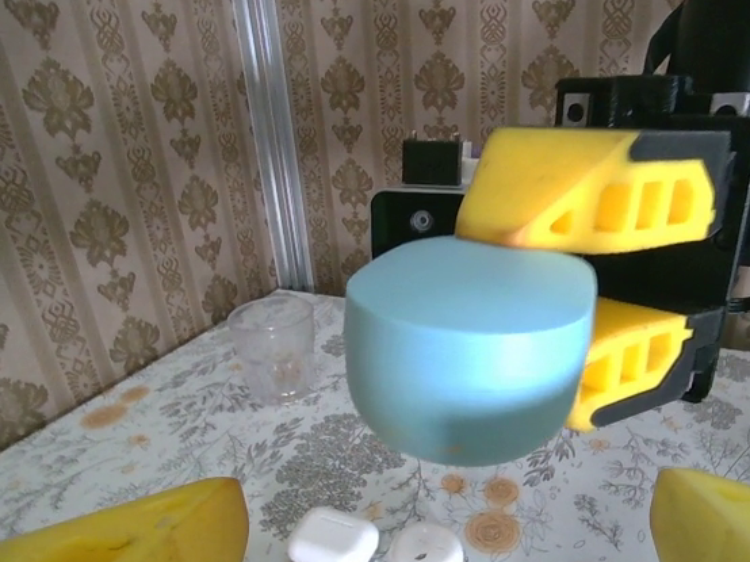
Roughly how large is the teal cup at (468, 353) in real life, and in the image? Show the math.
Physical span ≈ 3.8 cm
Edges: (344, 335), (581, 370)
Span in the image = √((581 − 344)² + (370 − 335)²) = 240 px
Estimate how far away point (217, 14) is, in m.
0.670
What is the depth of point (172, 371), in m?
0.603
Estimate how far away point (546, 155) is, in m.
0.110
